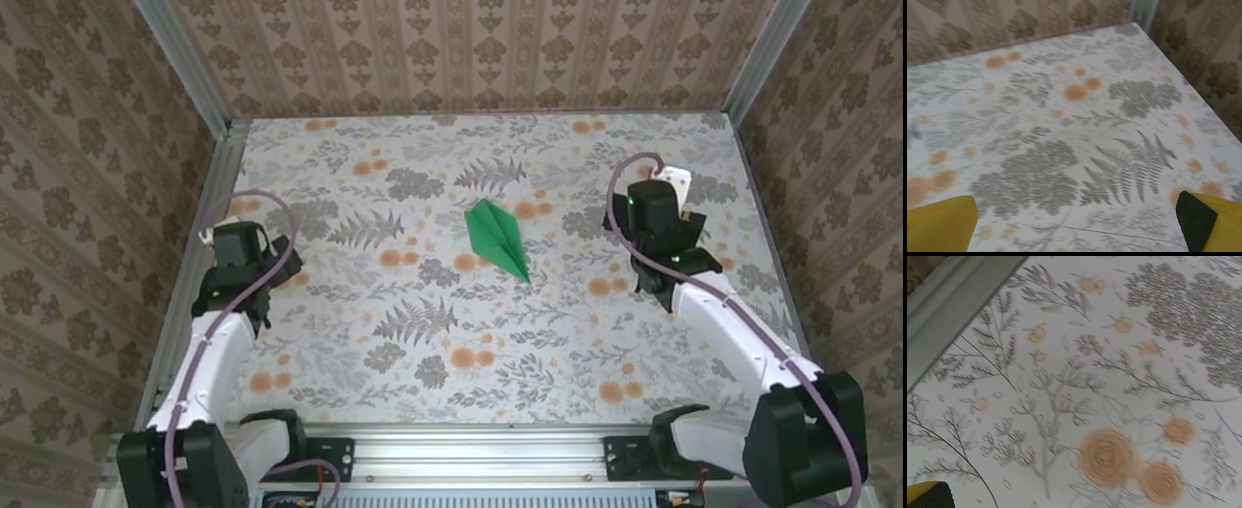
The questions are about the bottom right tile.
Operator: Along the approach axis only, how far from the fingertips to the metal rail at 936,325? Write numbers in words.
Robot: one hundred sixty-three millimetres
Operator: left or right to line up w/ the metal rail at 936,325?
Robot: left
